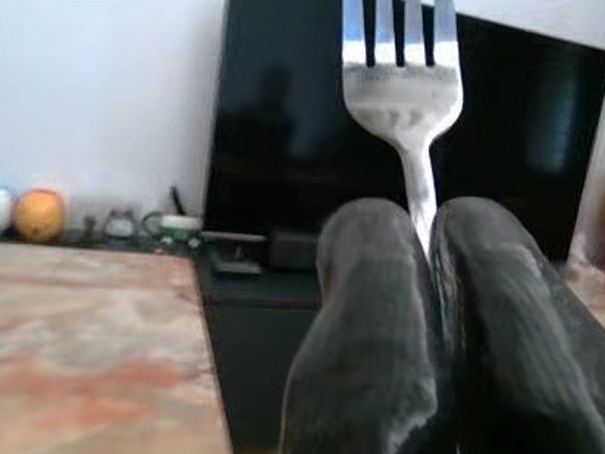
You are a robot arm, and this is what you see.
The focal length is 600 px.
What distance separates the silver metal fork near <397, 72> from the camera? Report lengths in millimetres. 124
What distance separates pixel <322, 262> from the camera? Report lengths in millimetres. 89
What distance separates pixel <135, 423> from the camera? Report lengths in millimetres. 379
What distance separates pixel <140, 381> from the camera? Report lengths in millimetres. 431
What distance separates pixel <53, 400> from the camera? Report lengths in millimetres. 396
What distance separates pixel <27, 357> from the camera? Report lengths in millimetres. 447
